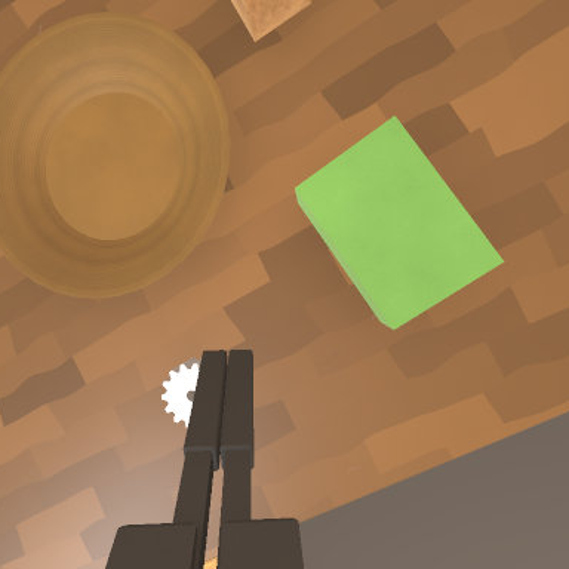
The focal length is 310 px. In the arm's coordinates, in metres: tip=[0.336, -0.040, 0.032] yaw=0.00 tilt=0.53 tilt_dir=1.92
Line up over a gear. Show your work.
Gear: at (181, 388)
Going straight down, the gripper lands at: (252, 338)
Error right in the picture ~ -0.037 m
Error up in the picture ~ -0.026 m
Picture right, in the arm's axes = (cos(yaw), sin(yaw)) = (cos(0.00), sin(0.00)) = (1.000, 0.000)
Picture up, in the arm's axes = (-sin(yaw), cos(yaw)) = (0.000, 1.000)
Move = error right * picture right + error up * picture up = -0.037 * (1.000, 0.000) + (-0.026) * (0.000, 1.000) = (-0.037, -0.026) m
Target = tip + move = (0.336, -0.040) + (-0.037, -0.026) = (0.299, -0.066) m
Distance to move = sqrt((-0.037)**2 + (-0.026)**2) = 0.045 m
Already lined up (within 0.02 m)? 0.045 >= 0.02, so no
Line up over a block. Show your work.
Block: at (394, 225)
Going straight down, the gripper lands at: (252, 338)
Error right in the picture ~ 0.073 m
Error up in the picture ~ 0.058 m
Picture right, in the arm's axes = (cos(yaw), sin(yaw)) = (cos(0.00), sin(0.00)) = (1.000, 0.000)
Picture up, in the arm's axes = (-sin(yaw), cos(yaw)) = (0.000, 1.000)
Move = error right * picture right + error up * picture up = 0.073 * (1.000, 0.000) + 0.058 * (0.000, 1.000) = (0.073, 0.058) m
Target = tip + move = (0.336, -0.040) + (0.073, 0.058) = (0.409, 0.018) m
Distance to move = sqrt(0.073**2 + 0.058**2) = 0.093 m
Already lined up (within 0.02 m)? 0.093 >= 0.02, so no
